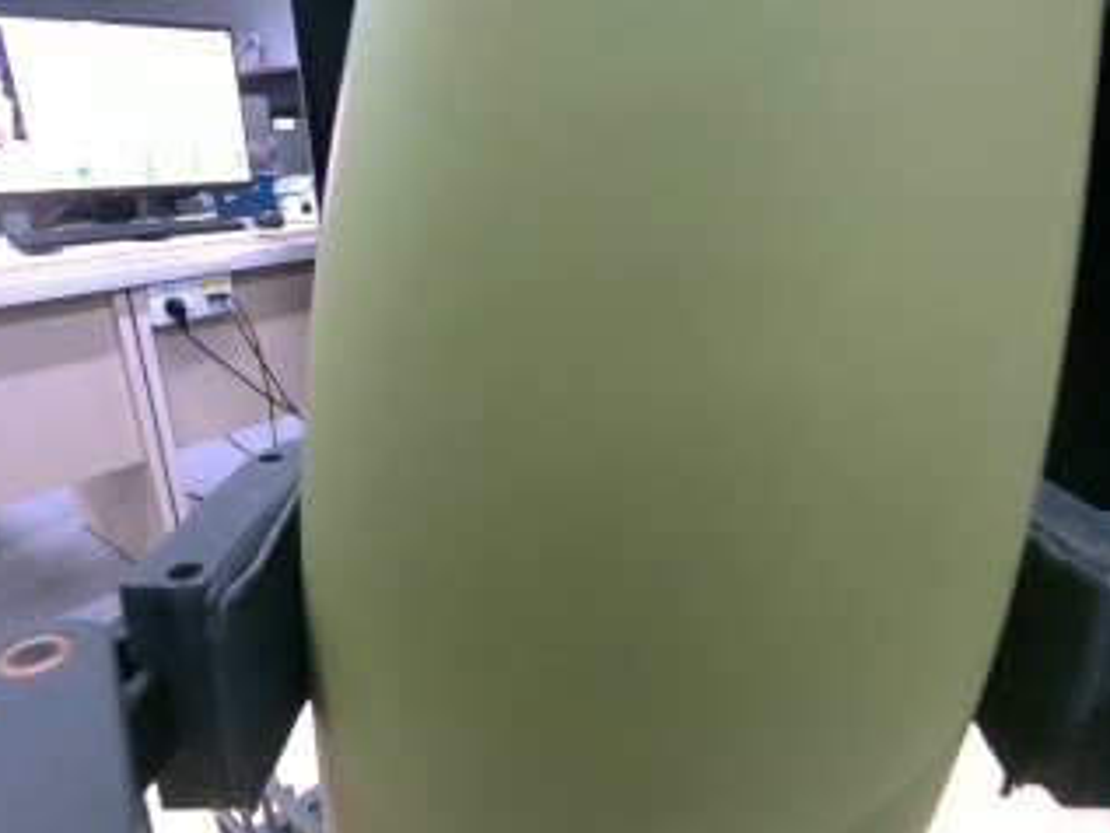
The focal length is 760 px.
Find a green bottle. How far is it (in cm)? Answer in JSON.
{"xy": [688, 421], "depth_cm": 5.3}
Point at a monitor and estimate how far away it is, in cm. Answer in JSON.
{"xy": [75, 106], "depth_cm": 159.8}
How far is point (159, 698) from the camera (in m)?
0.067
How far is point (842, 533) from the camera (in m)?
0.056
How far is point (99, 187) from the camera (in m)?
1.669
